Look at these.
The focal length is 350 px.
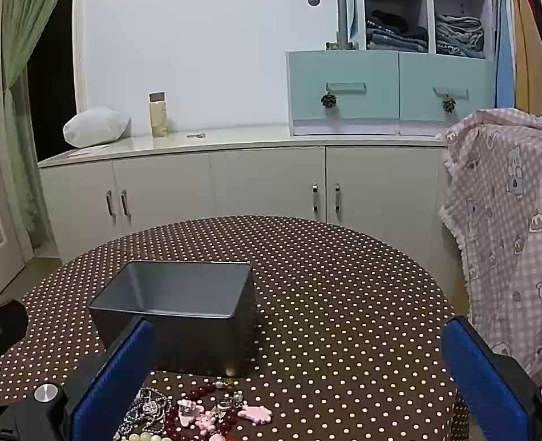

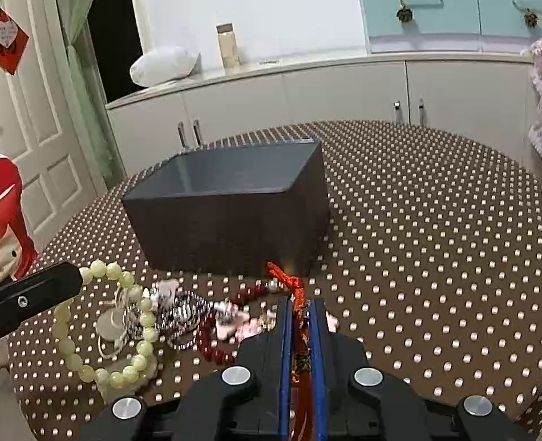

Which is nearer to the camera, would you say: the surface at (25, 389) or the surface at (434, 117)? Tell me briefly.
The surface at (25, 389) is closer to the camera.

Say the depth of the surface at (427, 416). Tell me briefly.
Its depth is about 67 mm.

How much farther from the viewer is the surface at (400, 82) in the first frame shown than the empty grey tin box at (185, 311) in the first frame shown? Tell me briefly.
Approximately 782 mm.

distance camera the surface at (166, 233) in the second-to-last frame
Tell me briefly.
The surface at (166, 233) in the second-to-last frame sits about 612 mm away.

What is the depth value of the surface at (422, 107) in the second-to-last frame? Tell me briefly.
Estimated at 1079 mm.

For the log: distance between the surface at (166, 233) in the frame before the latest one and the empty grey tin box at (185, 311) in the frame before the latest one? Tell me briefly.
Somewhere around 358 mm.

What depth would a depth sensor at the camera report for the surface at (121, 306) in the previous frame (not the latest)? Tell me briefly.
286 mm.

